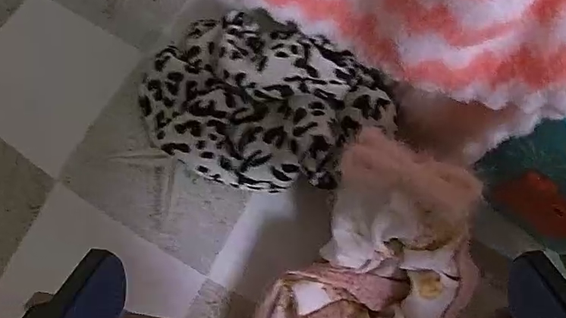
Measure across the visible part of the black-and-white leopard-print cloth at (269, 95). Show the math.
True size ≈ 5.7 cm
Endpoints: (224, 184), (302, 33)
Size in pixels = sqrt((302 - 224)^2 + (184 - 33)^2) = 170 px
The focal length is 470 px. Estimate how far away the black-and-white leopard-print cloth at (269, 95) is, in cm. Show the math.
Depth = focal length * true size / size in pixels = 470 * 5.7 / 170 = 15.8 cm
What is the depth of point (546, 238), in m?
0.172
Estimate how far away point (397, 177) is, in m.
0.127
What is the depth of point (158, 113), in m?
0.158
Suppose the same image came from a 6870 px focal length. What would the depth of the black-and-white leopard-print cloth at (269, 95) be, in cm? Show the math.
Depth = focal length * true size / size in pixels = 6870 * 5.7 / 170 = 230.3 cm
